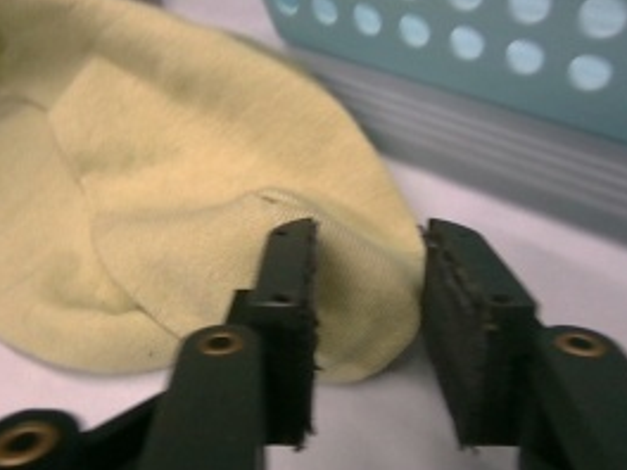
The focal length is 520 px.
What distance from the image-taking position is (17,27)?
6.38 inches

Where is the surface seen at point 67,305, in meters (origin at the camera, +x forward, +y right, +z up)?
(0.130, -0.061, -0.017)

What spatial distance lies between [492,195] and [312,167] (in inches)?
1.83

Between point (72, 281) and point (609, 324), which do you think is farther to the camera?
point (72, 281)

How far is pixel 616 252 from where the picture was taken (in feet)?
0.375

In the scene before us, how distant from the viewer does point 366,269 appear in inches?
3.70

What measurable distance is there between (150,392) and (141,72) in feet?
0.310

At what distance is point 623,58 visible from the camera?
0.344ft

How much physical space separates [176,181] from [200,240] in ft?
0.125

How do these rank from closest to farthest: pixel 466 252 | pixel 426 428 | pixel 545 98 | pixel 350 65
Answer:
pixel 466 252, pixel 426 428, pixel 545 98, pixel 350 65

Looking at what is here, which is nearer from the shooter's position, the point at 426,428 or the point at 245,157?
the point at 426,428

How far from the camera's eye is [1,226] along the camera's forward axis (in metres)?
0.159

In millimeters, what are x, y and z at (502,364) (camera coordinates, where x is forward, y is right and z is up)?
(69, 25, -17)

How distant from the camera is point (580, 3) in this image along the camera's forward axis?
0.330ft

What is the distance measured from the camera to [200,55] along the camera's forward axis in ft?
0.459

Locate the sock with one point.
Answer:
(119, 157)

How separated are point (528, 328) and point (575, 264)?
0.057 m

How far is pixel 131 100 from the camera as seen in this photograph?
155 millimetres
